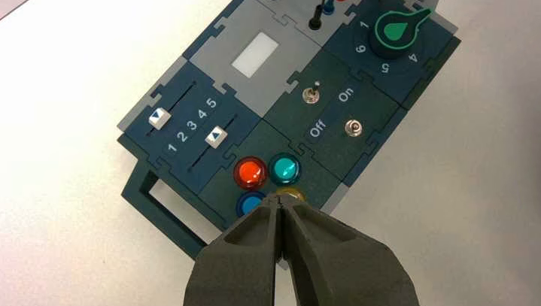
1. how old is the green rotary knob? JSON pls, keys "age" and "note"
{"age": null, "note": "can't tell the knob's age from a photo"}
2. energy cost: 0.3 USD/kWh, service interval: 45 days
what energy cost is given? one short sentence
The energy cost is 0.3 USD/kWh.
3. Can you tell how far the surface at x=521, y=240 is from the camera? [cm] Roughly is fine.
About 40 centimeters.
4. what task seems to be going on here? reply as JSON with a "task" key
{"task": "gripper reaching toward the coloured buttons on a board, possibly to press one"}
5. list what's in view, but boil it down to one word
Controls
6. The dark knob panel near x=429, y=47 is how far from the camera? [cm] Roughly is fine.
About 34 centimeters.
7. camera distance: the surface at x=383, y=25 less than the surface at x=10, y=74? Write 1 for yes and 0 for no.
1
